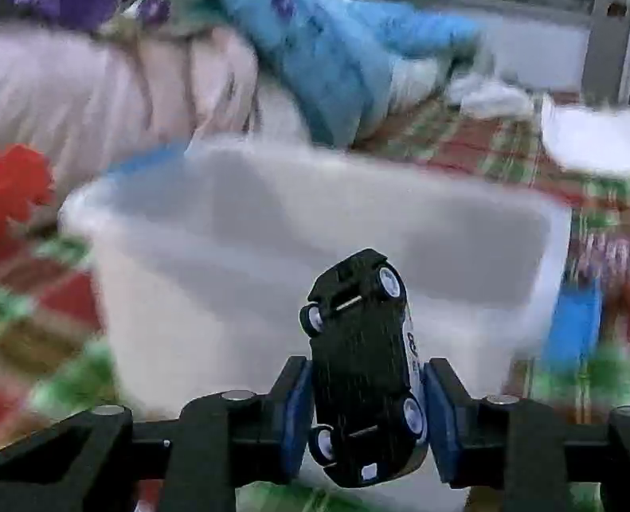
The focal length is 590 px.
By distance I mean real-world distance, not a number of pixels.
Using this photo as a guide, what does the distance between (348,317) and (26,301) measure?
0.427 m

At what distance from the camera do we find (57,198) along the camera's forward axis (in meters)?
0.598

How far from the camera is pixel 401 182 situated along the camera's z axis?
41.0 centimetres

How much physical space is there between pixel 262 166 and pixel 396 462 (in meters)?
0.351

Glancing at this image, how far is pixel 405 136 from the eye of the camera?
1.002 metres

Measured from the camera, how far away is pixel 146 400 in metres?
0.372

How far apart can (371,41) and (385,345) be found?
30.35 inches

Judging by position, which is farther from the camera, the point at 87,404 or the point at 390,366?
the point at 87,404

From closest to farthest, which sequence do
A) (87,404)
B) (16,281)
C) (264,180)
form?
(87,404) → (264,180) → (16,281)

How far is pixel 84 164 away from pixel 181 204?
0.236 metres

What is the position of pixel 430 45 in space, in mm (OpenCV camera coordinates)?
(260, -482, 1284)

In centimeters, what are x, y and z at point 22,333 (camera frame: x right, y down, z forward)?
(-23.8, 6.4, 43.9)

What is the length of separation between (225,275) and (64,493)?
212mm

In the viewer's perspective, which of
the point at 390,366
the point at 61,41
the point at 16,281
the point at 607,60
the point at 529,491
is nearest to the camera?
the point at 529,491

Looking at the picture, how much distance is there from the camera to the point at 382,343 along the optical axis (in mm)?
139

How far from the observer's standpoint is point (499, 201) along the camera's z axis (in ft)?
1.246

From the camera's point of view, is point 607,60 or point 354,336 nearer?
point 354,336

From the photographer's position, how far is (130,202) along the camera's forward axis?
14.71 inches

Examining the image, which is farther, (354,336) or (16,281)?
(16,281)

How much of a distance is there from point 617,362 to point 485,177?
444 mm

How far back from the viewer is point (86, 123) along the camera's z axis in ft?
1.943

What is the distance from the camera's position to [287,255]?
46.7 centimetres

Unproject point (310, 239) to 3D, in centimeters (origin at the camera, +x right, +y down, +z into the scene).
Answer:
(-0.4, -1.3, 45.4)
